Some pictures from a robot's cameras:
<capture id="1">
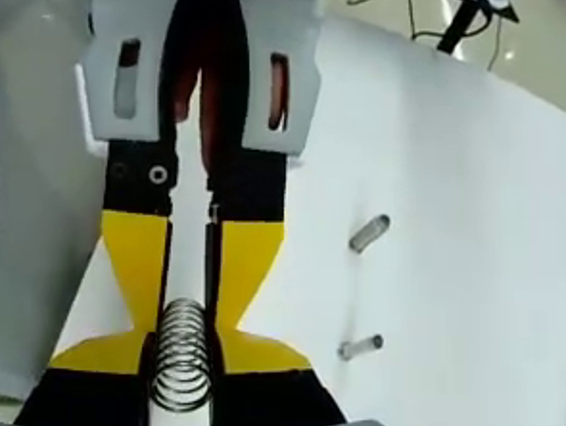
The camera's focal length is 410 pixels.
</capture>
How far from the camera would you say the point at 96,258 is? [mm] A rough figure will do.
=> 313
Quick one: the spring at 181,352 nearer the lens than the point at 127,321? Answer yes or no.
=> Yes
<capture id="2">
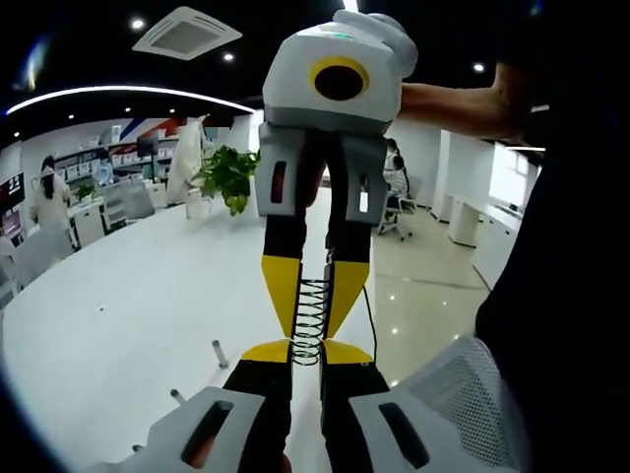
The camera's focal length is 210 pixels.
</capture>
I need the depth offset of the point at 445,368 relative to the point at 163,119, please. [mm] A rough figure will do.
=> -3803
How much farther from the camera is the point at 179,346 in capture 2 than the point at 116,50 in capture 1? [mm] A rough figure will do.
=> 168
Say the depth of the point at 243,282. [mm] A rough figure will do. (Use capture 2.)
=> 478
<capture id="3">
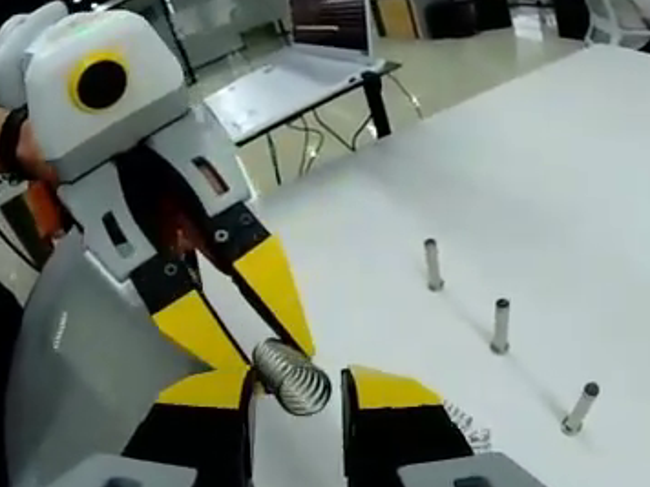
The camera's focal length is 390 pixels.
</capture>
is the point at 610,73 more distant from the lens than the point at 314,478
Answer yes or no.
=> Yes
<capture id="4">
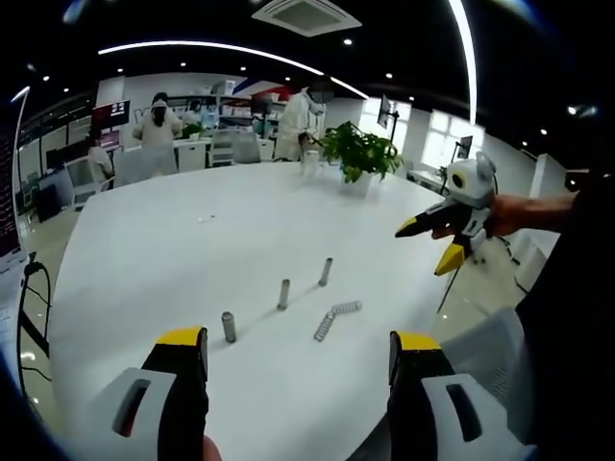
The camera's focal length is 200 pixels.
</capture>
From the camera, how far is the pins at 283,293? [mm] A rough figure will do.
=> 292
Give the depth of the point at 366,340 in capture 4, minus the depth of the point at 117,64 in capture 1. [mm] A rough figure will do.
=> 162
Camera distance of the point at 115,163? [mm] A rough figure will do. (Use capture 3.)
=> 162
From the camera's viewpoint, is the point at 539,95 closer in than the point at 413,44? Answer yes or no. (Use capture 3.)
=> Yes
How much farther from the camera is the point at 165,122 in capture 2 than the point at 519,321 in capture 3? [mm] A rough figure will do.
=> 3733
